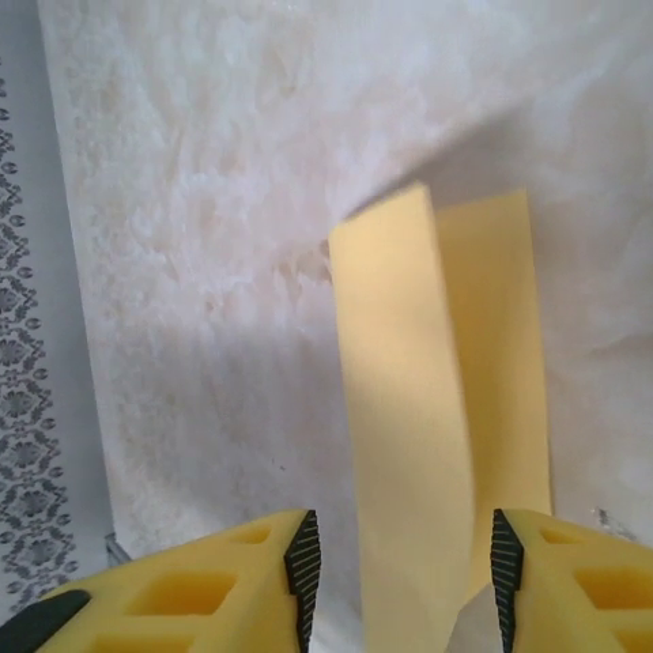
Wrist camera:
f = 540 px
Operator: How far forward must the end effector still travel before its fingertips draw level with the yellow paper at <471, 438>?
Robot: 6.6 centimetres.
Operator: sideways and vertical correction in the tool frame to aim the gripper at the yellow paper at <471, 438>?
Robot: Right by 2.1 centimetres; down by 2.9 centimetres.
